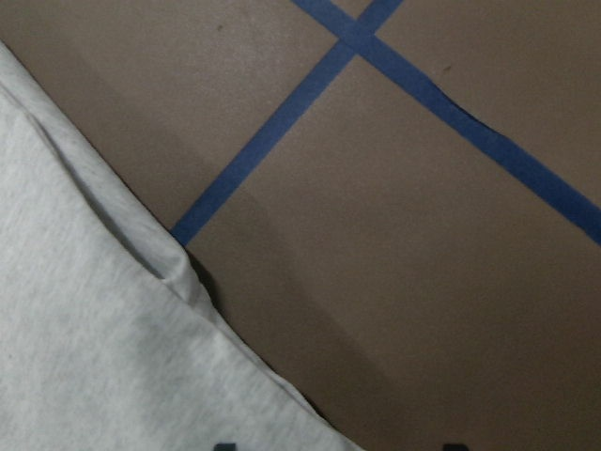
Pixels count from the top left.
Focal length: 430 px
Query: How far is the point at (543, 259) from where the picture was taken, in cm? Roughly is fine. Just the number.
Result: 16
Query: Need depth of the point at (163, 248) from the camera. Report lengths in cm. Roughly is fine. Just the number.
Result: 18
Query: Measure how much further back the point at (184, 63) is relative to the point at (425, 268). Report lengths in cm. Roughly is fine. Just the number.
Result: 3
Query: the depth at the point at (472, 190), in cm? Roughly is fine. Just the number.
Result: 16
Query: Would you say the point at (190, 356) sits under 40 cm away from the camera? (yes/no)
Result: yes
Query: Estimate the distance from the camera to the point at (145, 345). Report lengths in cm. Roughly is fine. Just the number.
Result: 17
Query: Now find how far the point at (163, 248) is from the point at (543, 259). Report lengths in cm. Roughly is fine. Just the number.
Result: 15
